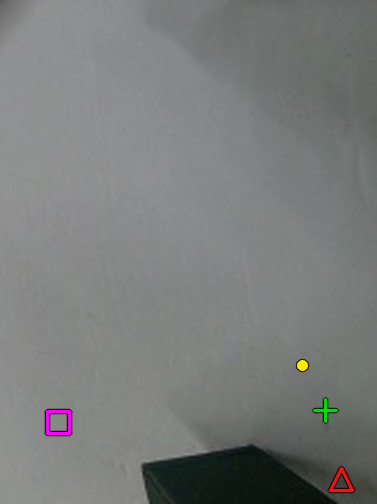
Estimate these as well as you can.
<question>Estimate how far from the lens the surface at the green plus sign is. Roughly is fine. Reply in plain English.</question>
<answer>The surface at the green plus sign is at a depth of 9 centimetres.</answer>
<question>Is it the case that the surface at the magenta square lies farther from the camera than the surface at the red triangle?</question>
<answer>yes</answer>
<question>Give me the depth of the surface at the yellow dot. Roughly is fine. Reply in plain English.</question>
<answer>By my estimate, the surface at the yellow dot is 9 centimetres from the camera.</answer>
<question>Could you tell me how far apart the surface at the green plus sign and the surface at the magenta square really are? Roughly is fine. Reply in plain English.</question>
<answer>A straight line from the surface at the green plus sign to the surface at the magenta square would be 6 centimetres long.</answer>
